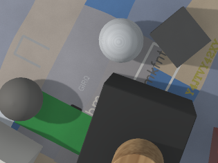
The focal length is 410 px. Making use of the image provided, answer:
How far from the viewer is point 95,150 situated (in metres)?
0.339

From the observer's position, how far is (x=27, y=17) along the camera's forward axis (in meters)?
0.391

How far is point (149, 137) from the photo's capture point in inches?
13.03

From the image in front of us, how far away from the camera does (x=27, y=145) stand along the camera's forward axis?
39.4 centimetres

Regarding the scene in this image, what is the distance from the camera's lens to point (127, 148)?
312 mm

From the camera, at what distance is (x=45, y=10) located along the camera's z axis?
0.387 metres

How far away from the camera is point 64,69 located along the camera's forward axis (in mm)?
394

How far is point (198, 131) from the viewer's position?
1.269 ft
